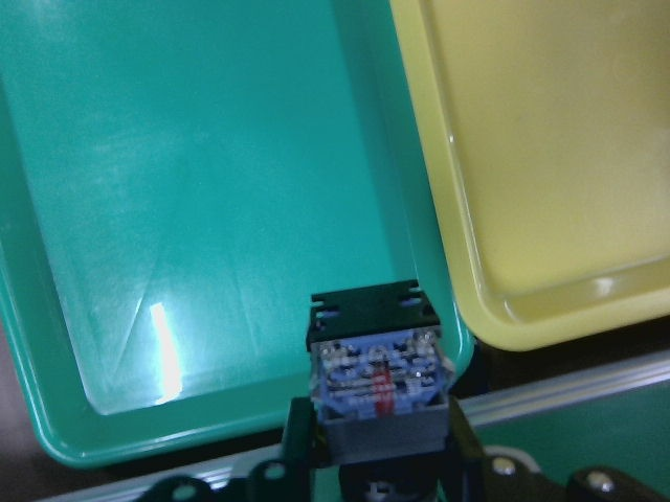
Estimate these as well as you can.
[request] Estimate the distance from the camera to point (114,226).
[A] 281mm
[B] 414mm
[C] 902mm
[D] 611mm
[reply] A
[request] Estimate the distance from the camera to point (451,165).
[A] 386mm
[B] 588mm
[C] 254mm
[D] 167mm
[reply] C
[request] Estimate the distance from the camera to point (507,36).
[A] 72mm
[B] 141mm
[C] 274mm
[reply] C
[request] Estimate the distance from the camera to point (232,109).
[A] 405mm
[B] 186mm
[C] 275mm
[D] 126mm
[reply] C
[request] Estimate the distance from the camera to point (506,31).
[A] 1166mm
[B] 444mm
[C] 274mm
[D] 719mm
[reply] C
[request] Estimate the distance from the camera to point (381,454).
[A] 231mm
[B] 132mm
[C] 76mm
[reply] B
